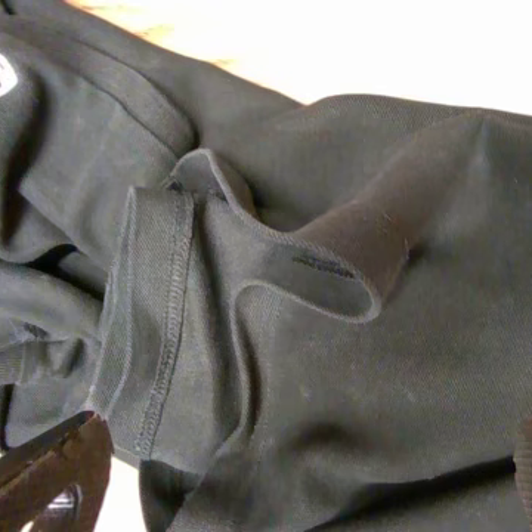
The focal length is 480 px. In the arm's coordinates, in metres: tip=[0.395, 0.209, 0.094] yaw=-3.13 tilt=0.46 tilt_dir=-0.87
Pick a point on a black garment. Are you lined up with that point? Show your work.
Black garment: at (337, 280)
Going straight down, the gripper lands at: (375, 350)
Offset right in the image ~ -0.011 m
Offset up in the image ~ 0.025 m
Image right, in the arm's axes = (cos(yaw), sin(yaw)) = (cos(-3.13), sin(-3.13)) = (-1.000, -0.012)
Image up, in the arm's axes = (-sin(yaw), cos(yaw)) = (0.012, -1.000)
Move = offset right * image right + offset up * image up = -0.011 * (-1.000, -0.012) + 0.025 * (0.012, -1.000) = (0.011, -0.025) m
New position = tip + move = (0.395, 0.209) + (0.011, -0.025) = (0.406, 0.184) m
Distance to move = sqrt(0.011**2 + (-0.025)**2) = 0.027 m
Lined up (within 0.02 m)? 0.027 >= 0.02, so no
